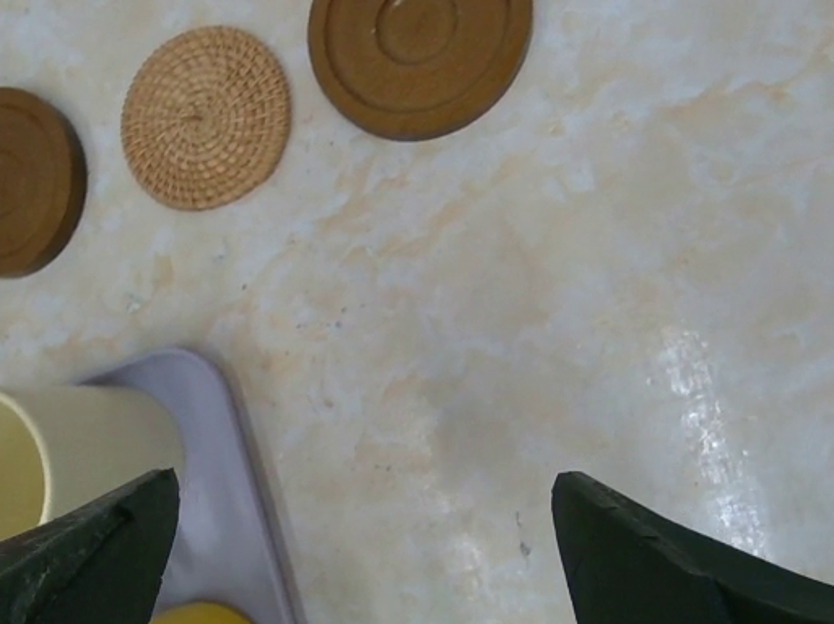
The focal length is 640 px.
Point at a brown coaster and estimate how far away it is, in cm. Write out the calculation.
Position in the image: (410, 69)
Opposite edges: (314, 68), (517, 68)
Span in pixels = 517 - 314 = 203 px
Actual span ≈ 9.9 cm
Depth = focal length · actual span / span in pixels = 640 · 9.9 / 203 = 31.2 cm
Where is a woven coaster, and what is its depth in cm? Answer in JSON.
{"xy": [205, 122], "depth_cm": 33.4}
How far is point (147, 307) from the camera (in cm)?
35.0
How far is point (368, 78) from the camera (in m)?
0.308
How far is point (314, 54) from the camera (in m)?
0.315
